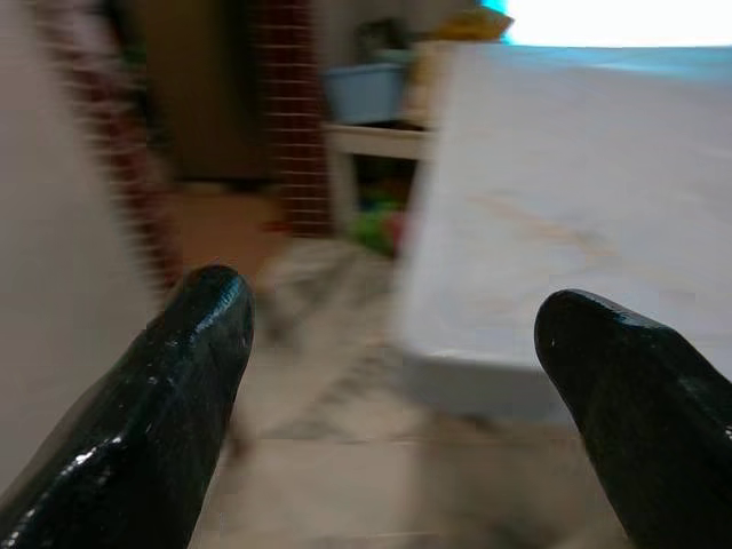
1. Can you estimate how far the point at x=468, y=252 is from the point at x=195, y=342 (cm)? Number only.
26.2
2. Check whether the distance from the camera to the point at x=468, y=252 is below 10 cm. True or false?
false
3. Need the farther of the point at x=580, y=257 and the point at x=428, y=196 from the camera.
point at x=428, y=196
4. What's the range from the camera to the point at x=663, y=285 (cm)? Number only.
28.1
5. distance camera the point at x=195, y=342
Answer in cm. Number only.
7.1
